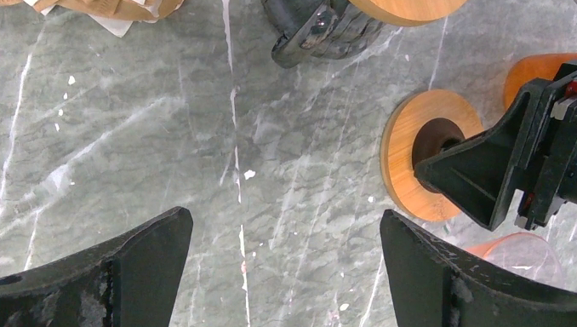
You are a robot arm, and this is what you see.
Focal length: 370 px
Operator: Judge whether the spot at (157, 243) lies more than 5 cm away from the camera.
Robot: Yes.
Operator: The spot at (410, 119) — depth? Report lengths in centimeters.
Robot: It's roughly 31.7 cm from the lens.
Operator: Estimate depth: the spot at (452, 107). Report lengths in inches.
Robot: About 13.2 in from the camera.
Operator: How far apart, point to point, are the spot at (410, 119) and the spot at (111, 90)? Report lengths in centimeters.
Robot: Straight line: 23.3 cm.
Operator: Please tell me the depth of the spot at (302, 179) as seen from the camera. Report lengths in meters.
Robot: 0.292 m, roughly.
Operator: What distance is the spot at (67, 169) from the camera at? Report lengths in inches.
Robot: About 9.1 in.
